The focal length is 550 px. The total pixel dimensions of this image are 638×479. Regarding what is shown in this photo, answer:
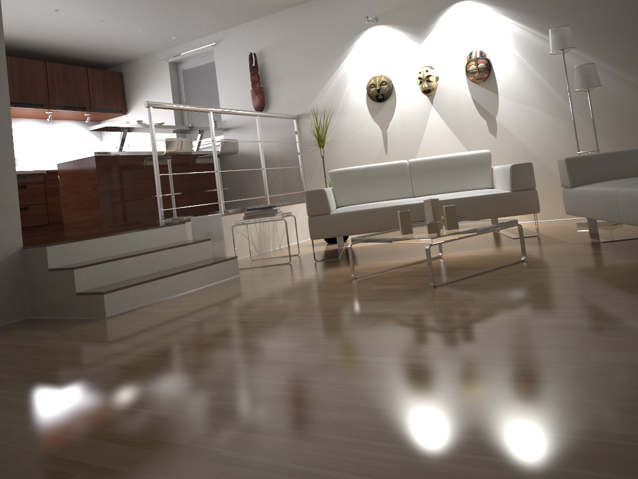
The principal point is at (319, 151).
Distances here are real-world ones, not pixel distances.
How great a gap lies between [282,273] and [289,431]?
105 inches

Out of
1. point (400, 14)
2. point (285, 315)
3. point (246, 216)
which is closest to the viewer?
point (285, 315)

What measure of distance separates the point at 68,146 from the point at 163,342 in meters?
6.35

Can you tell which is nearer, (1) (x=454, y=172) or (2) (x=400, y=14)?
(1) (x=454, y=172)

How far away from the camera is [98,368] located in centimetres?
211

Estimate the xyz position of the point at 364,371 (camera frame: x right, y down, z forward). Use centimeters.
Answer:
(14, 68, 169)

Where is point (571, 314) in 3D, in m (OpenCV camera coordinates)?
(0.93, 0.60, 2.02)

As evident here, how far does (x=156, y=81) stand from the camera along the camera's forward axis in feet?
25.7

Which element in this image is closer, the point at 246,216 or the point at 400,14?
the point at 246,216

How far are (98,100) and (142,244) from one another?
14.3 feet

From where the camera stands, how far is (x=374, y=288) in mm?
2993

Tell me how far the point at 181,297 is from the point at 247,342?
143cm

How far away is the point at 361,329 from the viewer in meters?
2.19

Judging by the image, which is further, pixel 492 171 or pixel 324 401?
pixel 492 171

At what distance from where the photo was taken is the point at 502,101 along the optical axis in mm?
5377

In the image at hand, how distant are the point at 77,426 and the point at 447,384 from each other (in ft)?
3.43

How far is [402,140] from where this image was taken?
19.4ft

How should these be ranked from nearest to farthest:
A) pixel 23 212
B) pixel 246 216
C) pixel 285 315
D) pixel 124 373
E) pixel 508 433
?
pixel 508 433 < pixel 124 373 < pixel 285 315 < pixel 246 216 < pixel 23 212

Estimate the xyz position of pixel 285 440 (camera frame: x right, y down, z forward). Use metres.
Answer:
(-0.08, 0.68, 1.29)

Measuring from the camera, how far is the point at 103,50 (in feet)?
24.2

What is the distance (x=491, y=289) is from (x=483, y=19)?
357 cm

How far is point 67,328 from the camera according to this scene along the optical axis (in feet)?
9.77

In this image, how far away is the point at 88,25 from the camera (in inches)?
251
